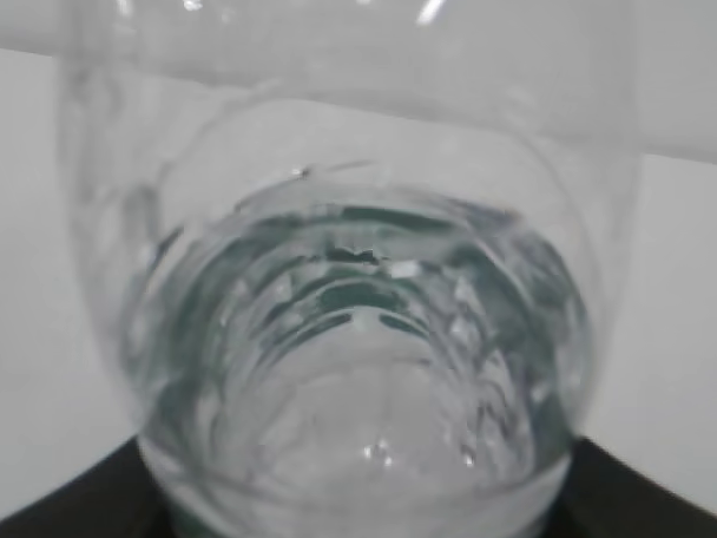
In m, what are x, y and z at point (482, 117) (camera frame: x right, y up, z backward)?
(0.091, 0.111, -0.423)

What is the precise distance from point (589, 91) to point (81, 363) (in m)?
0.359

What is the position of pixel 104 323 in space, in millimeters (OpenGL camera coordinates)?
(-123, -26, -281)

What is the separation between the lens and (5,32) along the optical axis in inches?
21.27

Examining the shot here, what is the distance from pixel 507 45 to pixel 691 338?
0.233 meters

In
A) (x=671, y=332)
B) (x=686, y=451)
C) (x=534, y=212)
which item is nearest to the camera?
(x=686, y=451)

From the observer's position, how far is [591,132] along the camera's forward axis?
414mm

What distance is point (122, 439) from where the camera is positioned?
0.232 meters

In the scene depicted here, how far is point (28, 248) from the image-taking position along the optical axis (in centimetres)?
32.7

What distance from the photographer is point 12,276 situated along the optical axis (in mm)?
308

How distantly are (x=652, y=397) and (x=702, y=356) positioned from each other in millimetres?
39

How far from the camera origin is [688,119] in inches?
15.86

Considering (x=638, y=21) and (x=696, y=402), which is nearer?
(x=696, y=402)

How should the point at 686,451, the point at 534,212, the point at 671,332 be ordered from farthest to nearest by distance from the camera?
the point at 534,212 > the point at 671,332 > the point at 686,451

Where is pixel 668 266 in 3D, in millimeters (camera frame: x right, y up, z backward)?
(170, 2, -320)

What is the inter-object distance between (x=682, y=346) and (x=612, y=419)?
62 mm

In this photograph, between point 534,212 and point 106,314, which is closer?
point 106,314

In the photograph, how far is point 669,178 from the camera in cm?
39.4

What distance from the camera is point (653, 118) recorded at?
16.14 inches

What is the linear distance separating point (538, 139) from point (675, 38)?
103 mm

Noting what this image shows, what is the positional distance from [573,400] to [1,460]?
0.754 ft

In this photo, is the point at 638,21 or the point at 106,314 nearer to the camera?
the point at 106,314

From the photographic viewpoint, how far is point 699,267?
0.320 metres
